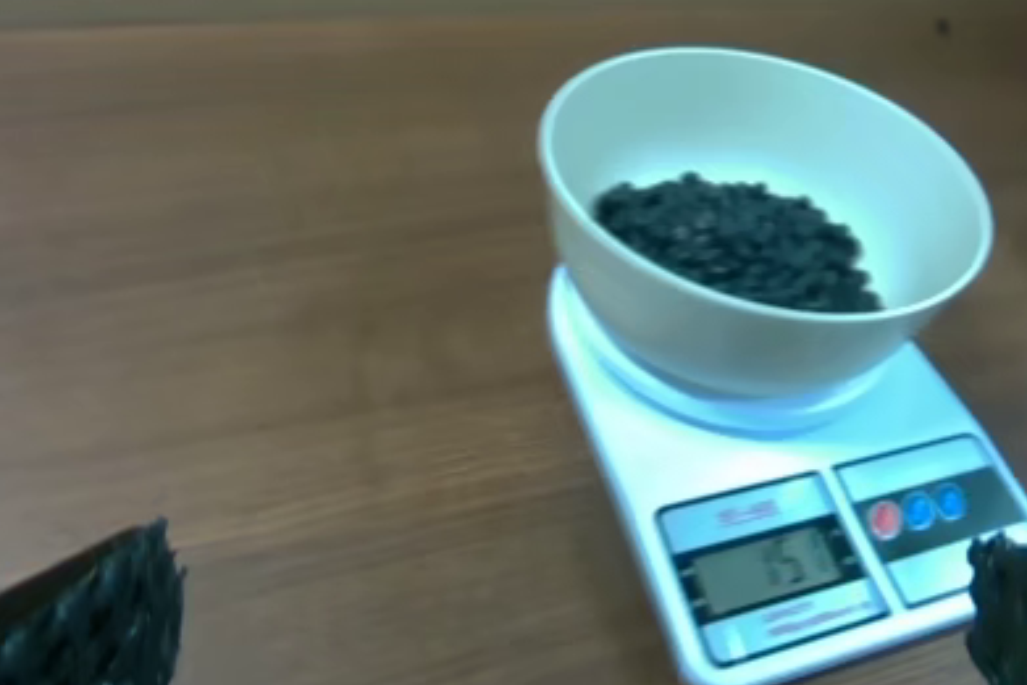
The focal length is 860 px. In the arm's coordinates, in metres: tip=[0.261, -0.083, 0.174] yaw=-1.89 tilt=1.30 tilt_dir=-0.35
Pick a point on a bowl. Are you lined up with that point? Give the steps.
Bowl: at (765, 318)
Where the gripper would land if it went straight down: below the image
Offset right in the image ~ 0.059 m
Offset up in the image ~ 0.133 m
Image right, in the arm's axes = (cos(yaw), sin(yaw)) = (cos(-1.89), sin(-1.89)) = (-0.314, -0.949)
Image up, in the arm's axes = (-sin(yaw), cos(yaw)) = (0.949, -0.314)
Move = offset right * image right + offset up * image up = 0.059 * (-0.314, -0.949) + 0.133 * (0.949, -0.314) = (0.108, -0.098) m
Goal = tip + move = (0.261, -0.083) + (0.108, -0.098) = (0.369, -0.181) m
Length of the move = sqrt(0.108**2 + (-0.098)**2) = 0.146 m
Lined up (within 0.02 m)? 0.146 >= 0.02, so no
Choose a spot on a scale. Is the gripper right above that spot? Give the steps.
Scale: at (807, 568)
Where the gripper would land if it went straight down: below the image
Offset right in the image ~ 0.090 m
Offset up in the image ~ 0.101 m
Image right, in the arm's axes = (cos(yaw), sin(yaw)) = (cos(-1.89), sin(-1.89)) = (-0.314, -0.949)
Image up, in the arm's axes = (-sin(yaw), cos(yaw)) = (0.949, -0.314)
Move = offset right * image right + offset up * image up = 0.090 * (-0.314, -0.949) + 0.101 * (0.949, -0.314) = (0.068, -0.117) m
Goal = tip + move = (0.261, -0.083) + (0.068, -0.117) = (0.329, -0.200) m
Length of the move = sqrt(0.068**2 + (-0.117)**2) = 0.135 m
Lined up (within 0.02 m)? 0.135 >= 0.02, so no
